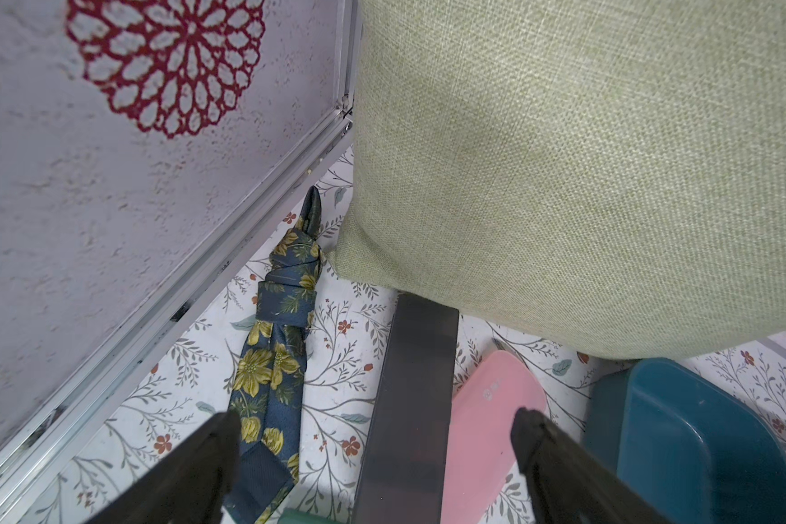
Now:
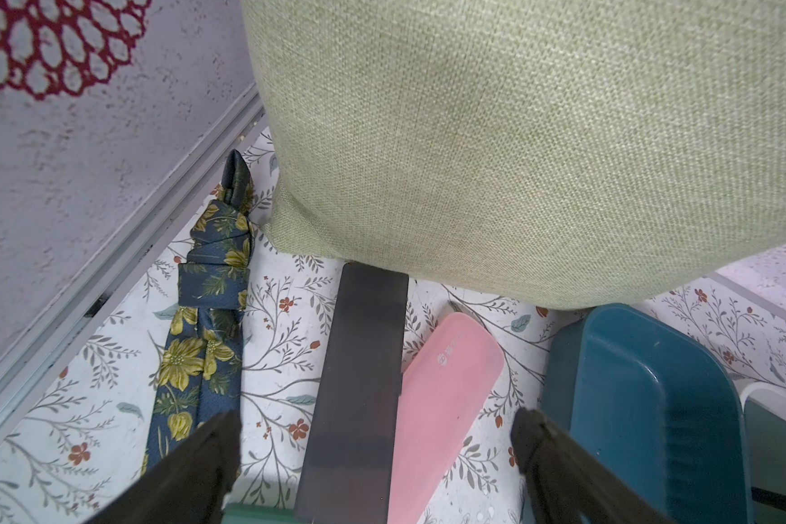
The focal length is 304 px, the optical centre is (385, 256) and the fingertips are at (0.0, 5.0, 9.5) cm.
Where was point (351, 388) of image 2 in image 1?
[405, 412]
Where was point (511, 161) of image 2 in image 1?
[583, 228]
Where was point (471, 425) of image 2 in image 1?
[512, 463]
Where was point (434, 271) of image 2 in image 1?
[487, 310]
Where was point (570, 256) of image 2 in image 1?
[625, 310]
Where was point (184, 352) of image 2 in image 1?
[256, 362]
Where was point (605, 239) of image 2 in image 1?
[661, 299]
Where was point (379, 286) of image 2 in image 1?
[433, 319]
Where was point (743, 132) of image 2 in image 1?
out of view
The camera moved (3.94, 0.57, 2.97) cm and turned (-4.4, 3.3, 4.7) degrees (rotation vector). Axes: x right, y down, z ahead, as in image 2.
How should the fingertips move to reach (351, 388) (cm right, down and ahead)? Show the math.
Same point in image 1: (405, 412)
Lens distortion: small
Without the rotation = (405, 412) rotated by (4.4, -3.3, -4.7) degrees = (398, 382)
Shift in x = 398 − 351 = 47 px
Pixels from centre = 398 − 385 = 13 px
Depth = (focal length × move right − pixels from centre × move ahead) / shift = (304 × 3.94 − 13 × 2.97) / 47 = (1197.76 − 38.61) / 47 = 1159.15 / 47 = 24.7 cm
Right of the camera ≈ -2.8 cm
Down from the camera ≈ 10.1 cm
Offset = (right, down, depth) − fingertips = (-2.8, 10.1, 24.7) − (0.0, 5.0, 9.5) = (-2.8, 5.1, 15.2) cm
Between the fingers? no
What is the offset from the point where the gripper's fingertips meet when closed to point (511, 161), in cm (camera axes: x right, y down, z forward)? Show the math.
Same point in image 1: (583, 228)
Lens distortion: small
Without the rotation = (583, 228) rotated by (4.4, -3.3, -4.7) degrees = (557, 191)
Shift in x = 557 − 511 = 46 px
Pixels from centre = 557 − 385 = 172 px
Depth = (focal length × move right − pixels from centre × move ahead) / shift = (304 × 3.94 − 172 × 2.97) / 46 = (1197.76 − 510.84) / 46 = 686.92 / 46 = 14.9 cm
Right of the camera ≈ 6.2 cm
Down from the camera ≈ -4.4 cm
Offset = (right, down, depth) − fingertips = (6.2, -4.4, 14.9) − (0.0, 5.0, 9.5) = (6.2, -9.4, 5.4) cm
Between the fingers? no
